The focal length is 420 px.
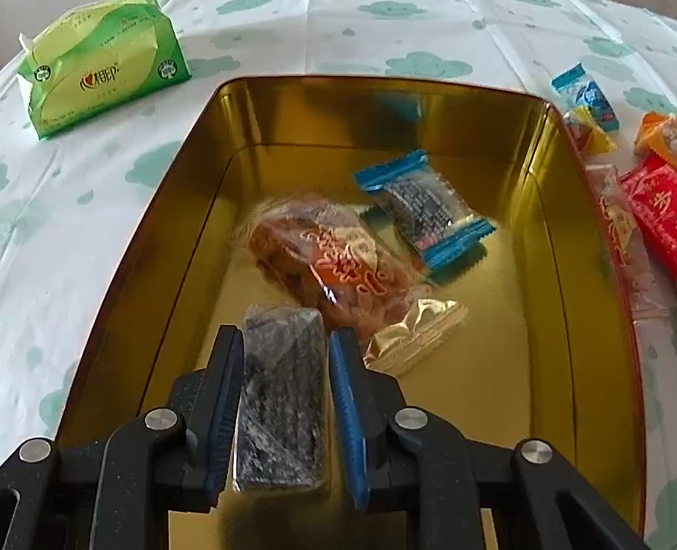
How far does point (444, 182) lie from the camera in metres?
0.191

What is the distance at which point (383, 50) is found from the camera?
30.4cm

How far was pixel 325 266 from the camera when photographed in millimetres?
163

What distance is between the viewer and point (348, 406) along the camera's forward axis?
0.296ft

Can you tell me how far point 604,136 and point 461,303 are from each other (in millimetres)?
153

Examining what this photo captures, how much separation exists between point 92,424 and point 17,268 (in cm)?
14.0

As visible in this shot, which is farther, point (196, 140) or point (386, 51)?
point (386, 51)

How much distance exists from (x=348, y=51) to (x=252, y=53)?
0.080 meters

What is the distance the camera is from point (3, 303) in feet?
0.597

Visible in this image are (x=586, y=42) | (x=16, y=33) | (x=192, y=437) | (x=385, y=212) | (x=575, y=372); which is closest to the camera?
(x=192, y=437)

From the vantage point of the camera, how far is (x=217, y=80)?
0.937 ft

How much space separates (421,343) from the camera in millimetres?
170

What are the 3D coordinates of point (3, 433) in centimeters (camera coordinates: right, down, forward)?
(-15.3, 8.1, 14.3)

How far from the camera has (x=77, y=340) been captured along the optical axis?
0.564 feet

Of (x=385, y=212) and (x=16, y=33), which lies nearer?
(x=385, y=212)

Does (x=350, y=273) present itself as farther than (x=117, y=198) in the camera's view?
No

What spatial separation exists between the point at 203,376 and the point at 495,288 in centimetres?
14.2

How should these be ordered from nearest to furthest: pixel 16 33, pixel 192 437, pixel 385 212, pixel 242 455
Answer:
pixel 192 437
pixel 242 455
pixel 385 212
pixel 16 33

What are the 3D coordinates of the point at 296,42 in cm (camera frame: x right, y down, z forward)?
(-3.1, -19.4, 31.5)

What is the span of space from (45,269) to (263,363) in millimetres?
156

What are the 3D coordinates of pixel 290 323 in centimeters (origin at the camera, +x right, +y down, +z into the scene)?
(-1.5, 1.6, 13.6)

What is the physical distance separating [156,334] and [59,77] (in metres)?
0.227

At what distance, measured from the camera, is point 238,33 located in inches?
13.11
